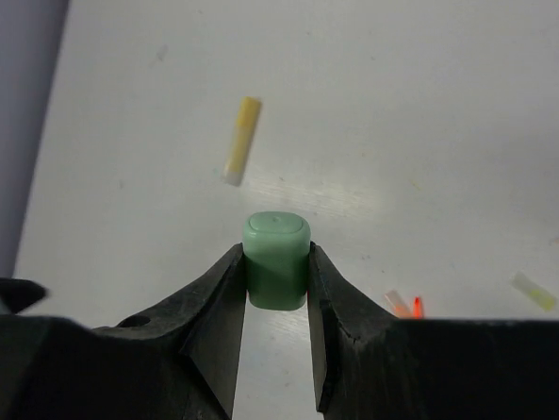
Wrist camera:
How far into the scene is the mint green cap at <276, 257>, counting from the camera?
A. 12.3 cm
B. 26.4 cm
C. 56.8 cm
A.
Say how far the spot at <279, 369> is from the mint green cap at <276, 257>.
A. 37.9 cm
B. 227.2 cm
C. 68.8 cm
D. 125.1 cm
A.
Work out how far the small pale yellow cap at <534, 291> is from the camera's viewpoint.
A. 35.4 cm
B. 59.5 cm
A.
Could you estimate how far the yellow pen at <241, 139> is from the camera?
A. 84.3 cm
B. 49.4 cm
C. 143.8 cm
B.
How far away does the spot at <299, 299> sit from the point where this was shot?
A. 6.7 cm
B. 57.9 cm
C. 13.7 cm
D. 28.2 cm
C.
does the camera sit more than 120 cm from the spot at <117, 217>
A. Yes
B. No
B.
